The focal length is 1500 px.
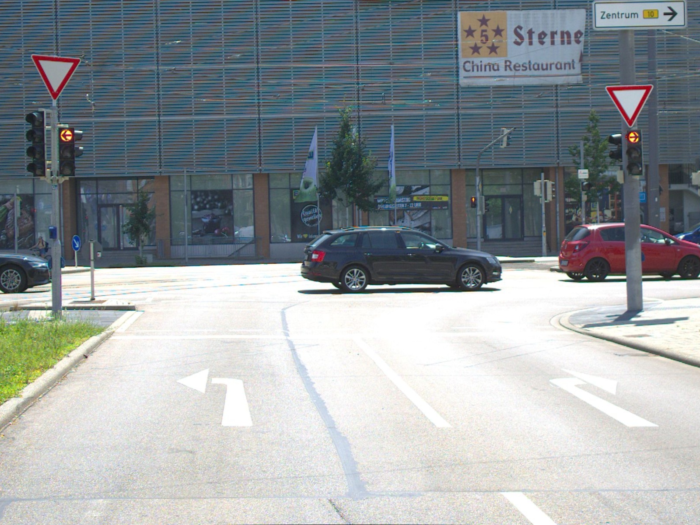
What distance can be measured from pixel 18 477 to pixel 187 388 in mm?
5320

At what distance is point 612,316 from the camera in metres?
26.0

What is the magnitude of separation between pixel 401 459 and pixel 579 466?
1.22 metres

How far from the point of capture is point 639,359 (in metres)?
18.1

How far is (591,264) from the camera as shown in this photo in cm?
3818

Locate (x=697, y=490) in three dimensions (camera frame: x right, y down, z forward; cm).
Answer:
(209, 136, 905)

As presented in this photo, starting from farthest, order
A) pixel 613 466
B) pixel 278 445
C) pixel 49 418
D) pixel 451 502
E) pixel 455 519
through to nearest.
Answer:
pixel 49 418 > pixel 278 445 > pixel 613 466 > pixel 451 502 > pixel 455 519

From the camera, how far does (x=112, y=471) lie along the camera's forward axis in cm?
976

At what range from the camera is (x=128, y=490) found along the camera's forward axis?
9109 mm

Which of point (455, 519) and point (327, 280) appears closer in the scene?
point (455, 519)

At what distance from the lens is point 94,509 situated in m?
8.42

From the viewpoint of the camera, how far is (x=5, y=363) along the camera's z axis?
50.3ft

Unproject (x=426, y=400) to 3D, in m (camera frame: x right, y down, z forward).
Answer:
(0.71, 1.28, 14.02)

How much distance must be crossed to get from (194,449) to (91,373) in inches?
231

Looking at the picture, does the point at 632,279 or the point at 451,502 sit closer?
the point at 451,502

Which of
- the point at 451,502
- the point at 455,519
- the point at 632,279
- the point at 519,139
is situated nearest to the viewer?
the point at 455,519

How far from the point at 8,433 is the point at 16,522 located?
10.8 feet

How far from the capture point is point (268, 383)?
50.9 ft

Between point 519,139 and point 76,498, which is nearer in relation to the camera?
point 76,498

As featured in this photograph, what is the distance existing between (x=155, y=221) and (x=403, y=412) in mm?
59903

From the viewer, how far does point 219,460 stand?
33.2ft

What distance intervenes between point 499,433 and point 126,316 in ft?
50.3

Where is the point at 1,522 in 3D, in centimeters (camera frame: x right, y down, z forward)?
(-190, 140, 814)
